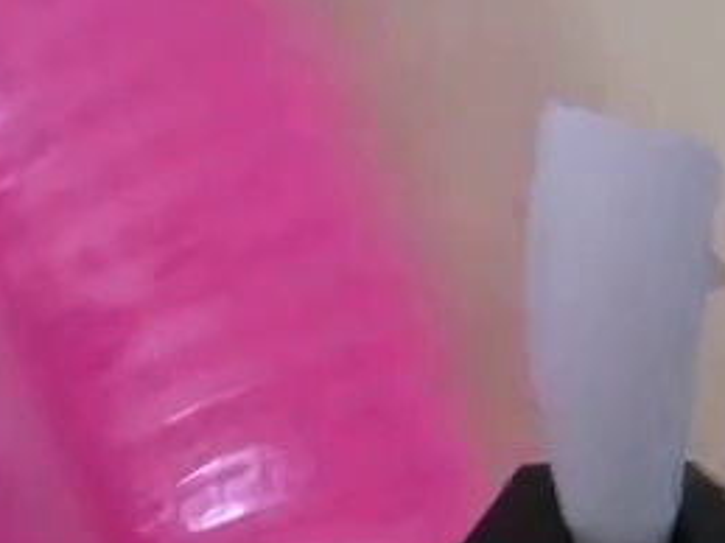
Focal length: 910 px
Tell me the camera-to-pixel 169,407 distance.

25.5 centimeters

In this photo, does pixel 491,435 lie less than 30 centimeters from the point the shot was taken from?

Yes

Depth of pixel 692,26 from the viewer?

22.6 centimeters

